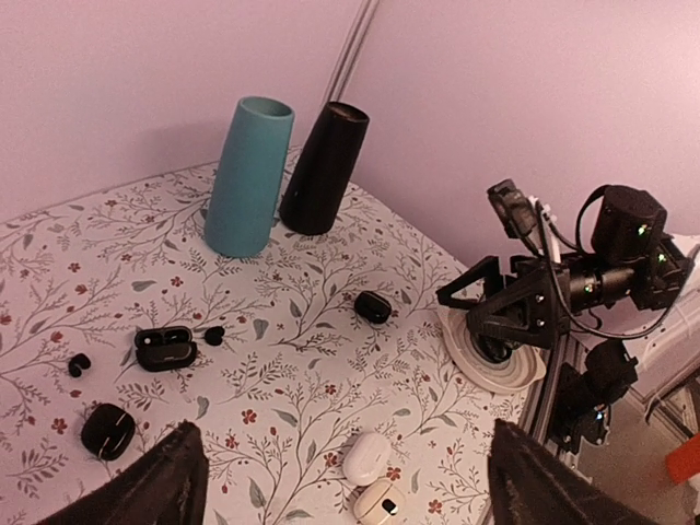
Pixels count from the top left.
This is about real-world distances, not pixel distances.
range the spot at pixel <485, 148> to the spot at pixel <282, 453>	25.2 inches
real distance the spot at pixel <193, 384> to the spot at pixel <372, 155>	25.6 inches
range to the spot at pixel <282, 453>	13.3 inches
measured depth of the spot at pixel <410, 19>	26.4 inches
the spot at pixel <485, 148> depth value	27.1 inches
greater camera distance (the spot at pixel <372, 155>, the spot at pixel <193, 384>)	the spot at pixel <372, 155>
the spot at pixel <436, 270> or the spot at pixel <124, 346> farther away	the spot at pixel <436, 270>
